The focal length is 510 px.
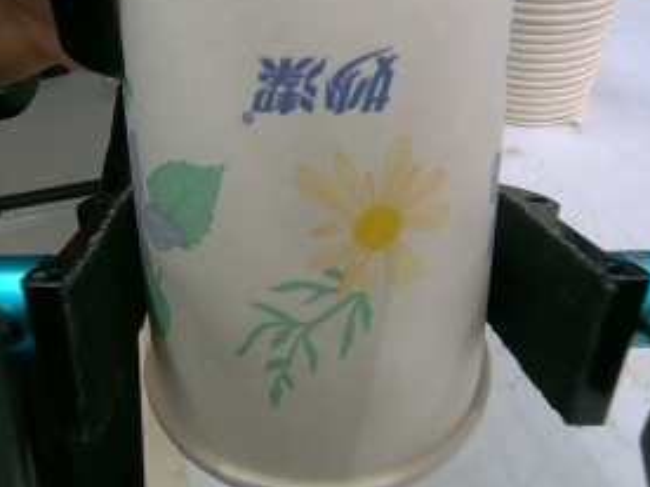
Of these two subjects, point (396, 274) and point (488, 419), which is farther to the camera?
point (488, 419)

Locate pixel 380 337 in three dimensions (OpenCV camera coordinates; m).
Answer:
(0.008, 0.015, 0.082)

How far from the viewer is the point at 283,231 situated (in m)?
0.073

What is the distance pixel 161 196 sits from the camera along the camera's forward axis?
0.078 m

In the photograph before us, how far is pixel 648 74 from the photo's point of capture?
0.383 metres

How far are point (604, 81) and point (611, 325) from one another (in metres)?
0.356

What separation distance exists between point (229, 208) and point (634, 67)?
1.358 ft

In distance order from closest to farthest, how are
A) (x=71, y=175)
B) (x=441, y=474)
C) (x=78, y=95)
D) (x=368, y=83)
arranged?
(x=368, y=83)
(x=441, y=474)
(x=71, y=175)
(x=78, y=95)

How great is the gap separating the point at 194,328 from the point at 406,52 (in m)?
0.053

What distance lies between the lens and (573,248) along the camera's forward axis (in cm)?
8.8

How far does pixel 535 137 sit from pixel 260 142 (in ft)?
0.966

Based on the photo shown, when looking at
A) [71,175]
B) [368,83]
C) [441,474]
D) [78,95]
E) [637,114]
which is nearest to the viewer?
[368,83]

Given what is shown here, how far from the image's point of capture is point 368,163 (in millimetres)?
72

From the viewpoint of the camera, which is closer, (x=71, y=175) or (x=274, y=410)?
(x=274, y=410)

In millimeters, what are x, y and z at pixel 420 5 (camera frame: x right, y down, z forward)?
(12, -30, 67)

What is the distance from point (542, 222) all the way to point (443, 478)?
10.9 centimetres

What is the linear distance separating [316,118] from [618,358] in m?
0.059

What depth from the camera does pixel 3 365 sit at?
0.060 m

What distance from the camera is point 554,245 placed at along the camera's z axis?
9.2cm

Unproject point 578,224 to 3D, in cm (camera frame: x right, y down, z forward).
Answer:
(12.2, -0.9, 26.2)

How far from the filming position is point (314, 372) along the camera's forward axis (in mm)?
82

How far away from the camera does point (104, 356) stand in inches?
3.22

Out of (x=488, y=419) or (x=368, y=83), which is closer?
(x=368, y=83)
